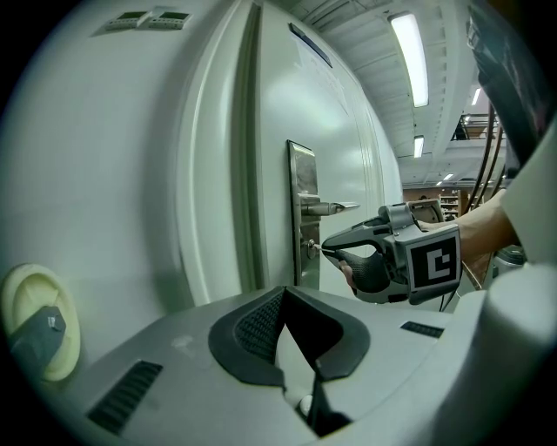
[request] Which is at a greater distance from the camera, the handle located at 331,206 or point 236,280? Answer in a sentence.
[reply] Of the handle located at 331,206 and point 236,280, the one sitting further away is the handle located at 331,206.
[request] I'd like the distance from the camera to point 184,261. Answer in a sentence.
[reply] By my estimate, point 184,261 is 5.2 inches from the camera.
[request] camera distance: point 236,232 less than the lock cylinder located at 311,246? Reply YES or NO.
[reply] YES
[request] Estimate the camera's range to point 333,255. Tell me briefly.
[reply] The camera sees point 333,255 at a depth of 7.8 inches.
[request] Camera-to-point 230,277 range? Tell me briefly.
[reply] The z-distance from the camera to point 230,277 is 6.7 inches.
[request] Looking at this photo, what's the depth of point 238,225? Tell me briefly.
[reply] Point 238,225 is at a depth of 7.0 inches.
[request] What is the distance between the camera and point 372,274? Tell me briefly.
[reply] The camera's distance to point 372,274 comes out to 5.6 inches.
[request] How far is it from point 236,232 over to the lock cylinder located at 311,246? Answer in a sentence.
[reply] From point 236,232 to the lock cylinder located at 311,246 it is 5.4 inches.
